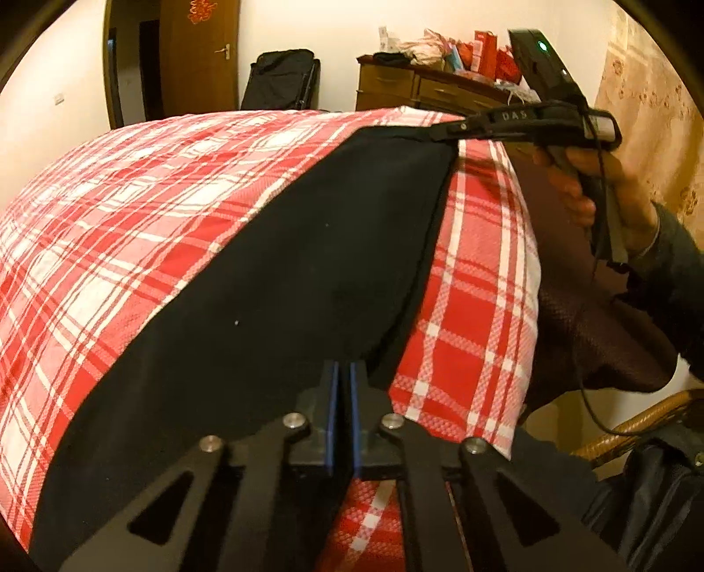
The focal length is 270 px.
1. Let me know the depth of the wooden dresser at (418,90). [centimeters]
106.0
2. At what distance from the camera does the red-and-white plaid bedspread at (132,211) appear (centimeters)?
23.4
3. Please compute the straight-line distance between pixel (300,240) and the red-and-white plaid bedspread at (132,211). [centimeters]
24.0
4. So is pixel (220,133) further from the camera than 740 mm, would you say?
no
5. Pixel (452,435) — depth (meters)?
0.121
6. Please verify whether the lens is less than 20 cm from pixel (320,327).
yes
